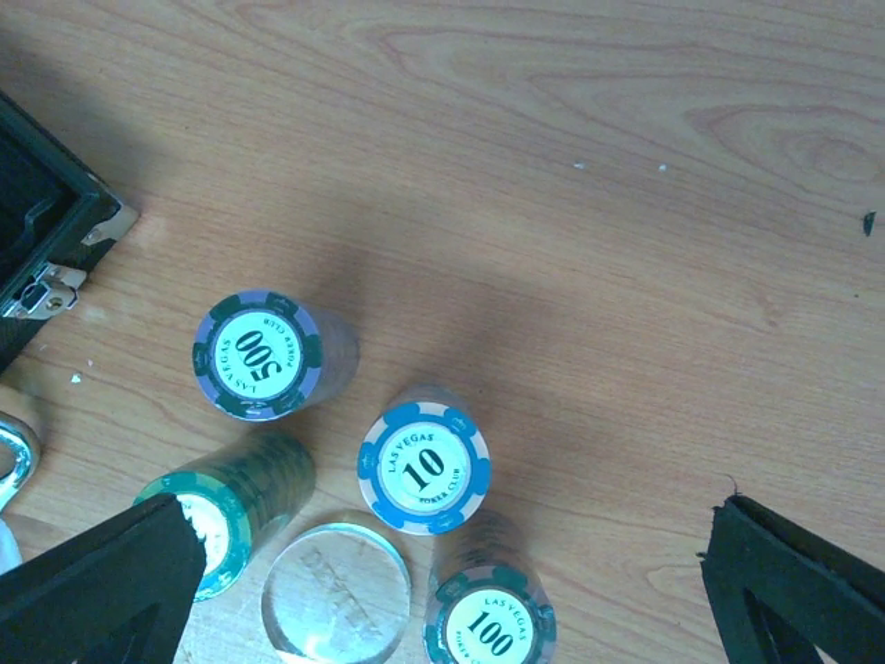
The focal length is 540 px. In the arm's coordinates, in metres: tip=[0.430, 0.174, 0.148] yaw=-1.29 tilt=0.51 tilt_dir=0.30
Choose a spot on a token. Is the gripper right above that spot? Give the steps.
Token: at (422, 464)
Going straight down, the gripper lands at: (452, 458)
Error right in the picture ≈ -0.009 m
Error up in the picture ≈ -0.002 m
Picture right, in the arm's axes = (cos(yaw), sin(yaw)) = (cos(-1.29), sin(-1.29)) = (0.277, -0.961)
Picture up, in the arm's axes = (-sin(yaw), cos(yaw)) = (0.961, 0.277)
Move = error right × picture right + error up × picture up = -0.009 × (0.277, -0.961) + (-0.002) × (0.961, 0.277) = (-0.004, 0.008) m
Goal = tip + move = (0.430, 0.174) + (-0.004, 0.008) = (0.426, 0.182) m
Length of the move = √((-0.004)² + 0.008²) = 0.009 m
Lined up (within 0.02 m)? 0.009 < 0.02, so yes
